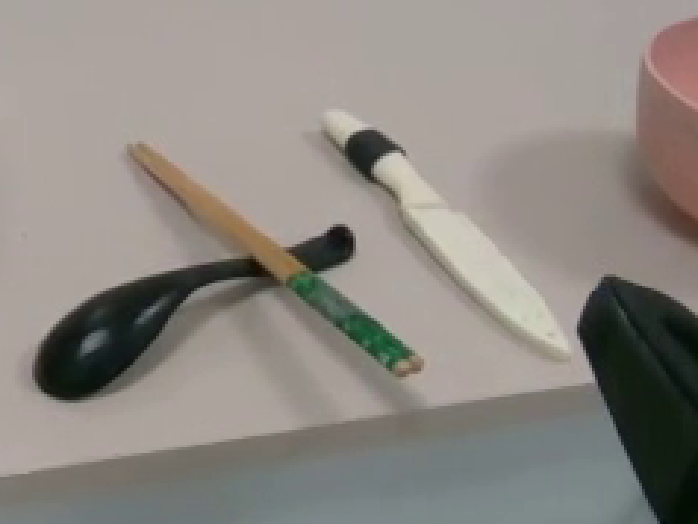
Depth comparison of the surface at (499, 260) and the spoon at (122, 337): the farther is the surface at (499, 260).
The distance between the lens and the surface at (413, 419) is 381 mm.
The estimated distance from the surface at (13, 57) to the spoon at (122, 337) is 319 mm.
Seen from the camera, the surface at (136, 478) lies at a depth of 345 mm.
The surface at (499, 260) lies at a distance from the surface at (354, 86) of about 198 mm.
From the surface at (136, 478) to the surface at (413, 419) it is 110 mm.
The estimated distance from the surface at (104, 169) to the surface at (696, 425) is 434 mm.
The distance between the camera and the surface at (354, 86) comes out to 612 mm.
